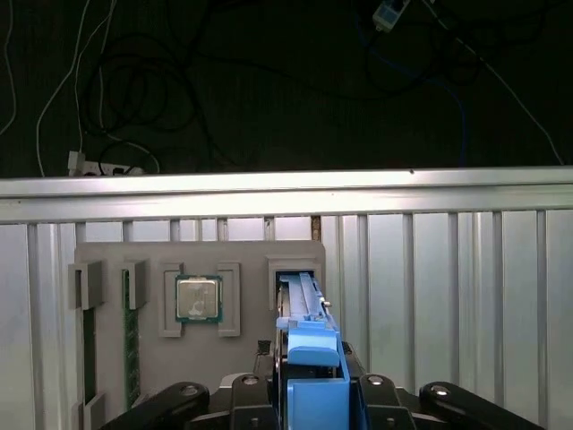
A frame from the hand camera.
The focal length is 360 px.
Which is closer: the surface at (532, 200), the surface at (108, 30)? The surface at (532, 200) sits closer.
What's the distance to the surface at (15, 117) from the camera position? About 1122 millimetres.
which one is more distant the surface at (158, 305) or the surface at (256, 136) the surface at (256, 136)
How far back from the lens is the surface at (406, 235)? Around 308 millimetres.
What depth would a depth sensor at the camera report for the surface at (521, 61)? 1159 millimetres or so.
